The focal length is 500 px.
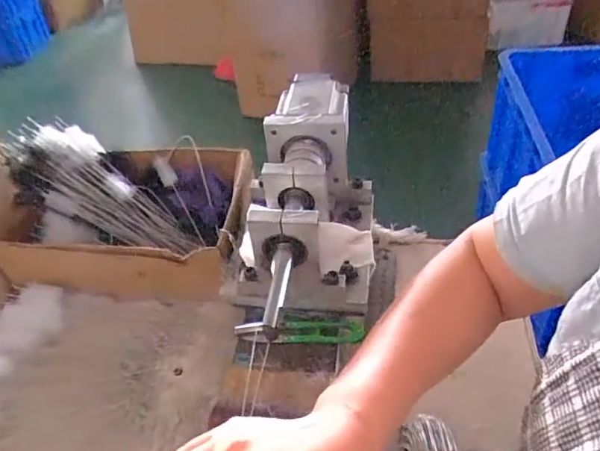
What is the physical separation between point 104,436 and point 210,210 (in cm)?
28.6

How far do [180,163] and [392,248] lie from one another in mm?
308

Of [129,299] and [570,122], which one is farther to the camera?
[570,122]

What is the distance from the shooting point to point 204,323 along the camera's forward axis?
1.891ft

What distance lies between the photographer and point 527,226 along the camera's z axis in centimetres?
32.9

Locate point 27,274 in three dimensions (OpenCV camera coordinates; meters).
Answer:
(-0.322, 0.058, 0.589)

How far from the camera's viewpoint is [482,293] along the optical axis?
0.37 metres

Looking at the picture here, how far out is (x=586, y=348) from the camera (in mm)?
269

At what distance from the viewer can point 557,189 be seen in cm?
31.1

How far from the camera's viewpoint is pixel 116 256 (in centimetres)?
54.1

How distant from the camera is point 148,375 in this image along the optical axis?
522 millimetres

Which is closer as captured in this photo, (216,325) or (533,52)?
(216,325)

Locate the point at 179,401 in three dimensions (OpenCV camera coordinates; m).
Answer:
(-0.122, 0.177, 0.503)

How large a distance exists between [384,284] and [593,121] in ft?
2.40

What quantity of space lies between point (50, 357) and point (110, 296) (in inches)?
3.91

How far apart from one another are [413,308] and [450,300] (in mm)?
29

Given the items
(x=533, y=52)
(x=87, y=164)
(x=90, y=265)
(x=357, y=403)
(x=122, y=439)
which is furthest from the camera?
(x=533, y=52)

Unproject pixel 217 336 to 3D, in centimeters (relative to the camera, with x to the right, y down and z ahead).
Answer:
(-9.3, 12.5, 56.4)

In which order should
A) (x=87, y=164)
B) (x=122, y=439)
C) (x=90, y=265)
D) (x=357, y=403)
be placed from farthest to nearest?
(x=87, y=164) → (x=90, y=265) → (x=122, y=439) → (x=357, y=403)

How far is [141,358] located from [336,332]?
213 millimetres

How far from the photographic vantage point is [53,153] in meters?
0.62

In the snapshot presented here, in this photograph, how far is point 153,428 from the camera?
481 mm
